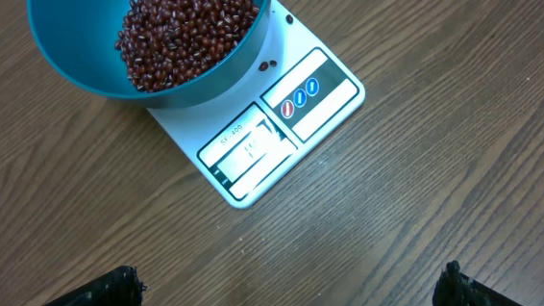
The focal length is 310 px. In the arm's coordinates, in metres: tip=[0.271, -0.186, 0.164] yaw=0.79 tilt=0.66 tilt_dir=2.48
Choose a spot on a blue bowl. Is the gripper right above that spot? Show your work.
Blue bowl: at (76, 27)
Going straight down, the gripper lands at: (310, 254)
Error right in the image: about -0.172 m
Error up in the image: about 0.167 m
Image right, in the arm's axes = (cos(yaw), sin(yaw)) = (cos(0.79), sin(0.79)) = (0.704, 0.710)
Image up, in the arm's axes = (-sin(yaw), cos(yaw)) = (-0.710, 0.704)
Move = error right * image right + error up * image up = -0.172 * (0.704, 0.710) + 0.167 * (-0.710, 0.704) = (-0.240, -0.005) m
New position = tip + move = (0.271, -0.186) + (-0.240, -0.005) = (0.031, -0.191) m
Length of the move = sqrt((-0.240)^2 + (-0.005)^2) = 0.240 m
Lined up (within 0.02 m)? 0.240 >= 0.02, so no
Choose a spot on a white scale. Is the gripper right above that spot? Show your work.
White scale: at (247, 134)
Going straight down, the gripper lands at: (310, 254)
Error right in the image: about -0.052 m
Error up in the image: about 0.099 m
Image right, in the arm's axes = (cos(yaw), sin(yaw)) = (cos(0.79), sin(0.79)) = (0.704, 0.710)
Image up, in the arm's axes = (-sin(yaw), cos(yaw)) = (-0.710, 0.704)
Move = error right * image right + error up * image up = -0.052 * (0.704, 0.710) + 0.099 * (-0.710, 0.704) = (-0.107, 0.033) m
New position = tip + move = (0.271, -0.186) + (-0.107, 0.033) = (0.164, -0.153) m
Length of the move = sqrt((-0.107)^2 + 0.033^2) = 0.112 m
Lined up (within 0.02 m)? 0.112 >= 0.02, so no
